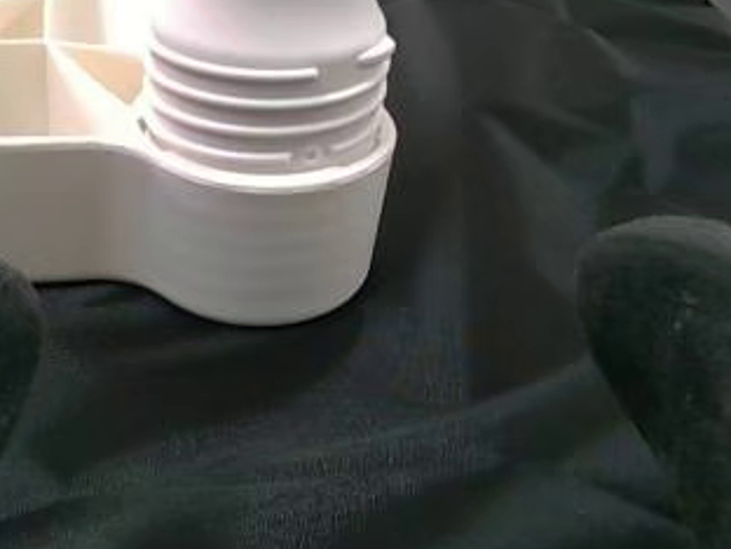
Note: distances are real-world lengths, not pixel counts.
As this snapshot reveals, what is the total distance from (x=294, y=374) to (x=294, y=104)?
52 millimetres

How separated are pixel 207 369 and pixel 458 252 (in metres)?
0.064

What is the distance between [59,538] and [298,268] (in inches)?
2.36

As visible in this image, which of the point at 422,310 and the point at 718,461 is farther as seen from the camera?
the point at 422,310

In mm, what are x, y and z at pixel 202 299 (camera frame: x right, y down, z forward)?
(-30, 4, 174)

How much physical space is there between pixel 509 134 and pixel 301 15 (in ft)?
0.359

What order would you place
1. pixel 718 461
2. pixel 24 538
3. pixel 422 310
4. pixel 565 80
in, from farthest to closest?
pixel 565 80 → pixel 422 310 → pixel 24 538 → pixel 718 461

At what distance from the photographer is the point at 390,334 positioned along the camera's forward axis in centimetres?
19.3

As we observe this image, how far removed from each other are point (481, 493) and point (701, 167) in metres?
0.126

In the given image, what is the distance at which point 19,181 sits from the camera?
0.165m

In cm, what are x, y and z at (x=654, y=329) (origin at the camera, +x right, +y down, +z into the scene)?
(2.5, 0.5, 8.8)

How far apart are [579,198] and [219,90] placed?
107 millimetres

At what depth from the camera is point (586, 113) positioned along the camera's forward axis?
26.1 cm

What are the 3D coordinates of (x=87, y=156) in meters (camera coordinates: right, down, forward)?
(-0.049, -0.021, 0.164)

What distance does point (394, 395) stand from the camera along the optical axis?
180mm

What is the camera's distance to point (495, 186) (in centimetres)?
22.8

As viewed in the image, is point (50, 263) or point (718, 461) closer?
point (718, 461)

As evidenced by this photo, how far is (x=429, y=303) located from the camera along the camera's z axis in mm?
201

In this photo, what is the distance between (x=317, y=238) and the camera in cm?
16.9

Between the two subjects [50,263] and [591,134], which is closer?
[50,263]

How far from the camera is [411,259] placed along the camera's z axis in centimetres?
20.9

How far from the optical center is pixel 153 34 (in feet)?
0.506

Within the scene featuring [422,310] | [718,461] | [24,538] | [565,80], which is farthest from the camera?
[565,80]
